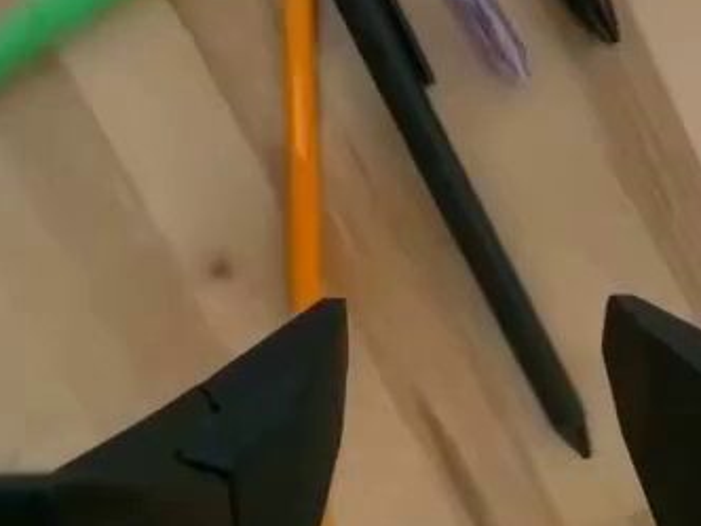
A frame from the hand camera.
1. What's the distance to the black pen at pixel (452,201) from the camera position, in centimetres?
16.4 centimetres, roughly.
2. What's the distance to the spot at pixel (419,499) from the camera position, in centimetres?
18.7 centimetres, roughly.
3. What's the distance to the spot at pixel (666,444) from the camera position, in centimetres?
8.5 centimetres, roughly.
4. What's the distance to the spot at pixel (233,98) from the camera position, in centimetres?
17.0 centimetres, roughly.
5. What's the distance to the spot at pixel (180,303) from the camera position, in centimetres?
18.4 centimetres, roughly.
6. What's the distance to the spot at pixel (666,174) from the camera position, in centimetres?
16.0 centimetres, roughly.
